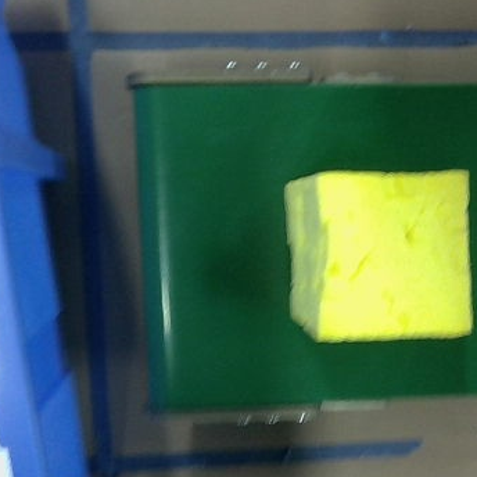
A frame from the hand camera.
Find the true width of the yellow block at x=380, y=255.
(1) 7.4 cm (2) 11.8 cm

1

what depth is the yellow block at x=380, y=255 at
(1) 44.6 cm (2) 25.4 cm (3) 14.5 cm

2

